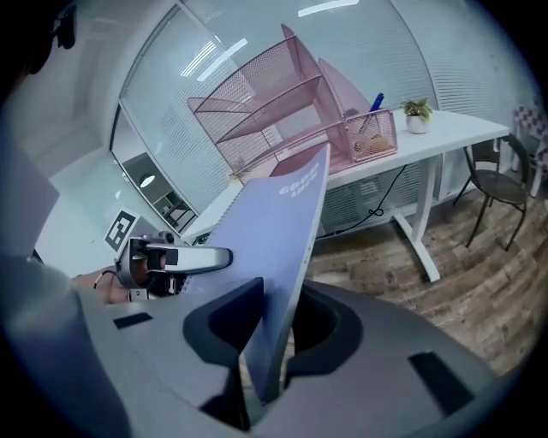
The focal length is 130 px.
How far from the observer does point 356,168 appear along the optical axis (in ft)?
0.652

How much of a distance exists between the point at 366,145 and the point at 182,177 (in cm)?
132.3

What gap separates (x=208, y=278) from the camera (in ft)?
0.465

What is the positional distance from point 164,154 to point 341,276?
1733 millimetres

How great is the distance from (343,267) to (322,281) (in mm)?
181

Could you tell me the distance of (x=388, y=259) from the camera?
662mm

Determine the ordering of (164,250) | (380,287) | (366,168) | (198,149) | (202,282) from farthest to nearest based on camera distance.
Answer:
(198,149) > (380,287) > (366,168) > (202,282) > (164,250)

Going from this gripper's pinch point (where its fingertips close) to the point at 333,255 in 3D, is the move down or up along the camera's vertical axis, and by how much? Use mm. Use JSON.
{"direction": "down", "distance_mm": 247}

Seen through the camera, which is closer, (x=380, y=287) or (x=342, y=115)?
(x=342, y=115)

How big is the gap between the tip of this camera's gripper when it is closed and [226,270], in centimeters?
6.0

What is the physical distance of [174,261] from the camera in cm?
11.6

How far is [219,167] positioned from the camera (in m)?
0.902

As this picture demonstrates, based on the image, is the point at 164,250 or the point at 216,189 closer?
the point at 164,250

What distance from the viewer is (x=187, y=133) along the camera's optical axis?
0.766m

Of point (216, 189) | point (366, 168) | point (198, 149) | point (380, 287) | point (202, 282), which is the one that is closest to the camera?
point (202, 282)

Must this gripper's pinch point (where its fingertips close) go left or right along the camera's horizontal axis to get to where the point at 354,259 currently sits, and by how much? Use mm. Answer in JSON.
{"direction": "right", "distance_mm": 576}

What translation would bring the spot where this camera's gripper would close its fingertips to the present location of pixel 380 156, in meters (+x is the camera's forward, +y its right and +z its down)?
(0.075, 0.198, -0.160)

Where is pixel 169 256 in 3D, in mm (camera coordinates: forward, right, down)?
(116, -114, 44)

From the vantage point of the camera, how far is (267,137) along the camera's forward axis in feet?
2.307

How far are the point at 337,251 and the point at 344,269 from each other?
16.5 cm

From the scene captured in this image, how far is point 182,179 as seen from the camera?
1029mm

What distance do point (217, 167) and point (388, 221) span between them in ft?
4.649

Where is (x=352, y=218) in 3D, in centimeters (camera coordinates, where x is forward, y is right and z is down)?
(96.3, 63.6, 1.8)

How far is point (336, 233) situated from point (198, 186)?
1.293 meters

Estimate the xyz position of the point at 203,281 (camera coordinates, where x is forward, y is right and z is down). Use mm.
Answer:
(142, -90, 82)

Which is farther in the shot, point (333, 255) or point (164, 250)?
point (333, 255)

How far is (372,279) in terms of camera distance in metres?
0.644
